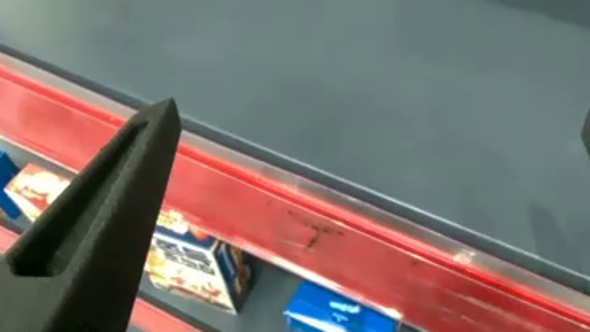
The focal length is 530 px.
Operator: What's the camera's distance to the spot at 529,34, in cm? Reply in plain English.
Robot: From where the picture was taken, the spot at 529,34 is about 23.6 cm away.
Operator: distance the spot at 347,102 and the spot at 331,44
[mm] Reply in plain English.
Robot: Taking depth into account, the spot at 347,102 and the spot at 331,44 are 35 mm apart.
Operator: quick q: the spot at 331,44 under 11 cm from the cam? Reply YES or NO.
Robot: NO
